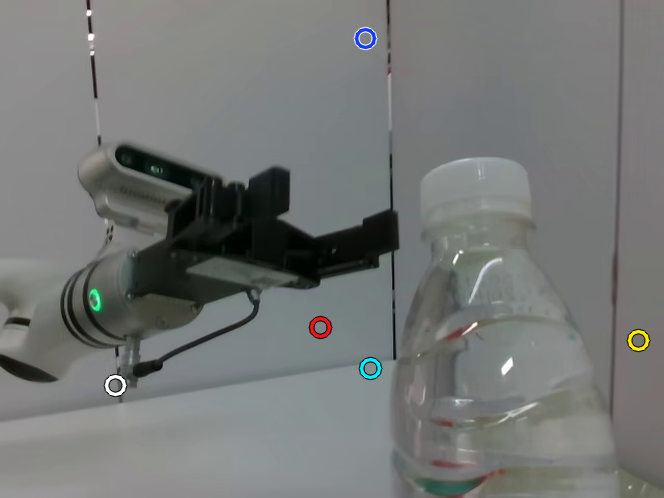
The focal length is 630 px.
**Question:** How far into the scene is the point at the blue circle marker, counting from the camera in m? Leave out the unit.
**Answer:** 0.891

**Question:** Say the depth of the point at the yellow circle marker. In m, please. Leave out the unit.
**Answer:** 0.572

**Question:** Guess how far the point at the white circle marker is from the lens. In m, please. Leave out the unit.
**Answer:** 0.827

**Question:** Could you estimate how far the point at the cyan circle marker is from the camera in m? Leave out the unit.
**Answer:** 0.925

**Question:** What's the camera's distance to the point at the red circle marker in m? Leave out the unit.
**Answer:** 0.923

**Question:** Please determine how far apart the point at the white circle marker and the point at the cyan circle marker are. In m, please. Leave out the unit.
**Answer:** 0.352

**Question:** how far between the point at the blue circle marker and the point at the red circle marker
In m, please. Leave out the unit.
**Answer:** 0.418

